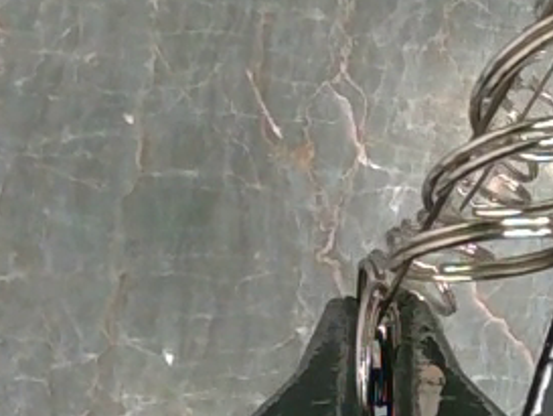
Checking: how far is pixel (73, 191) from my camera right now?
39.3 centimetres.
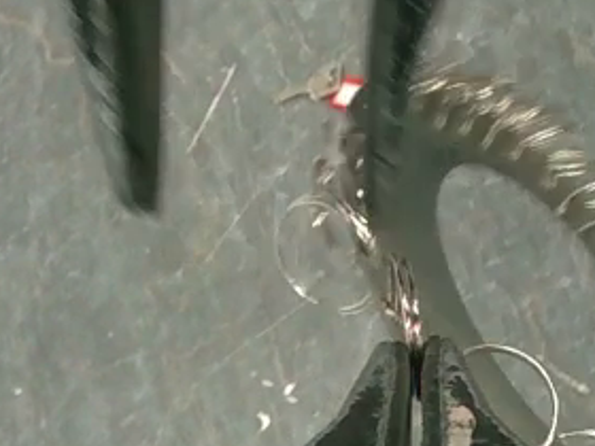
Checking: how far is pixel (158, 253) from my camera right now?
65.4 centimetres.
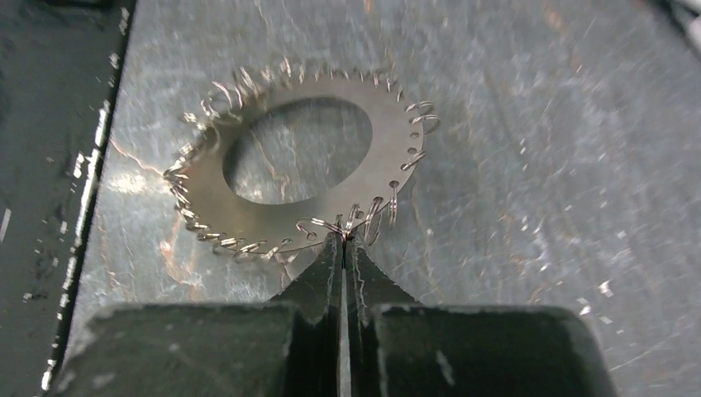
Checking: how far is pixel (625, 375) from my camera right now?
24.9 centimetres.
